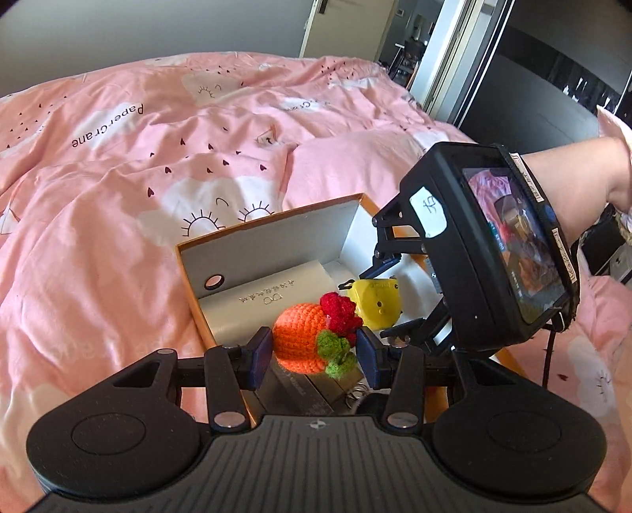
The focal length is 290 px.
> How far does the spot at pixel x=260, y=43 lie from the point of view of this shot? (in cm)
Around 154.2 cm.
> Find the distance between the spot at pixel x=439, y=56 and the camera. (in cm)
Around 236.4 cm.
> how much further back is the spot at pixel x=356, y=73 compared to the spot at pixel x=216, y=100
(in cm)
Around 38.4 cm.
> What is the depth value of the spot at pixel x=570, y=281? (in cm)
Around 9.7 cm.
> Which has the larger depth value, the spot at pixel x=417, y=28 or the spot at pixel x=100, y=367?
The spot at pixel x=417, y=28.
